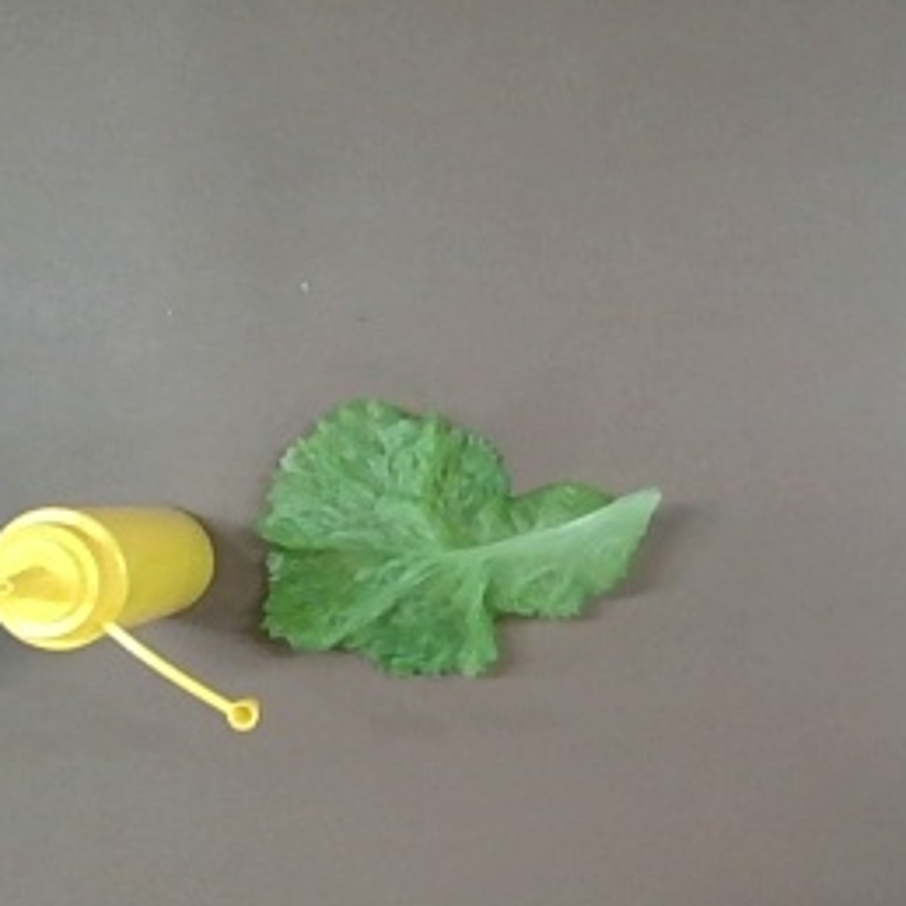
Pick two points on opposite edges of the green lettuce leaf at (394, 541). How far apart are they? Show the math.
Physical span ≈ 14.2 cm
Edge pixels: (270, 500), (585, 606)
Span in the image = √((585 - 270)² + (606 - 500)²) = 332 px
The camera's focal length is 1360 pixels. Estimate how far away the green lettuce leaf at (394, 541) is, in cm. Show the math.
Distance from the camera = focal length × physical span / span in the image = 1360 × 14.2 / 332 = 58.2 cm
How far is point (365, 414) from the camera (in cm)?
57.9
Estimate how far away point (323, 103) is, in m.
0.58
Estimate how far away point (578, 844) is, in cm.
61.0
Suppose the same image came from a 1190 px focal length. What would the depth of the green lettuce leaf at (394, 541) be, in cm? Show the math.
Distance from the camera = focal length × physical span / span in the image = 1190 × 14.2 / 332 = 50.9 cm
